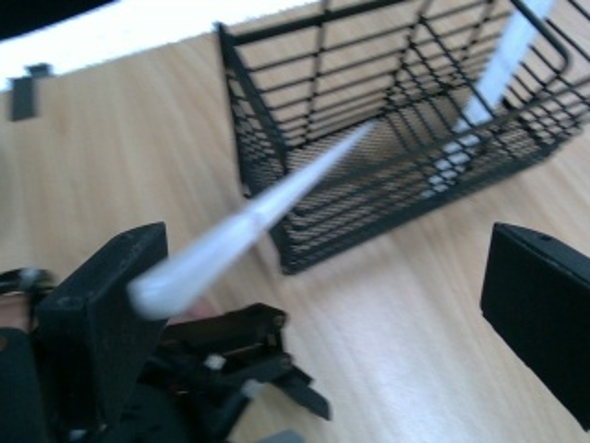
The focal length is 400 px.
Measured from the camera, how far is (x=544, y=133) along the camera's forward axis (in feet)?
0.92

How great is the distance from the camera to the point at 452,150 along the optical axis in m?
0.24

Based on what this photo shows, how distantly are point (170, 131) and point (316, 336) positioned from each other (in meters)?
0.19

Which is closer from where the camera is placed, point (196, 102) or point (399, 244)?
point (399, 244)

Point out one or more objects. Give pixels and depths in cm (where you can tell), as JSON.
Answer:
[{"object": "chopstick", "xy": [270, 209], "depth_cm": 10.3}, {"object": "basket", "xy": [270, 167]}]

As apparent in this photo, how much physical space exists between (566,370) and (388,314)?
185mm

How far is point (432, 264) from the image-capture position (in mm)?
269

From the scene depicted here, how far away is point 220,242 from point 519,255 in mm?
62

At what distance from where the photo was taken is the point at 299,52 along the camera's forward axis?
13.76 inches

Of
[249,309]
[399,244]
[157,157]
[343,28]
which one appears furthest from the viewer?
[343,28]

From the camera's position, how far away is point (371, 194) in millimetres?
290

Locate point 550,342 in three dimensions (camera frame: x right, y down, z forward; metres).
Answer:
(0.048, 0.023, 0.075)

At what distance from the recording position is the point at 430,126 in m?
0.32

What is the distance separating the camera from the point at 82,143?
304 millimetres

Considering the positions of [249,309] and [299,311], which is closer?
[249,309]

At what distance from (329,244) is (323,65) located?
170 millimetres

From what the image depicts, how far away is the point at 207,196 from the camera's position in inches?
11.31

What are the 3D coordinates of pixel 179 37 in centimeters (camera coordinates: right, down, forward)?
(-10.3, -16.5, 35.8)
